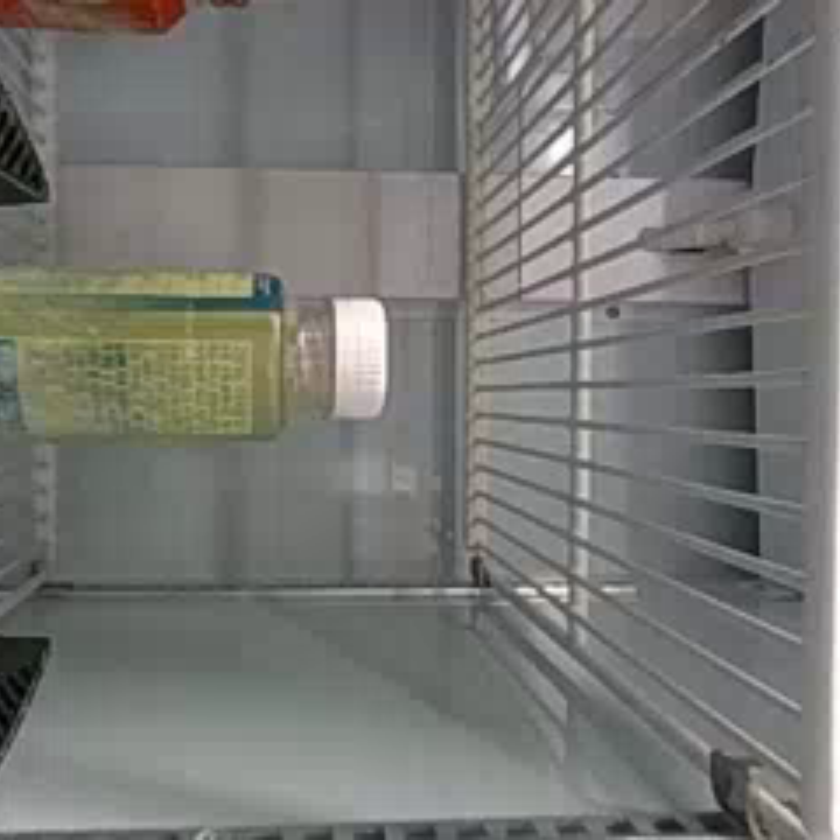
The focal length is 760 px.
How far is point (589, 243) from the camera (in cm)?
49.7
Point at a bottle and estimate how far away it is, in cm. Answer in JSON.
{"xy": [40, 355], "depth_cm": 22.5}
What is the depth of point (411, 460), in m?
0.527
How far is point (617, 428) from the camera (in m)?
0.291
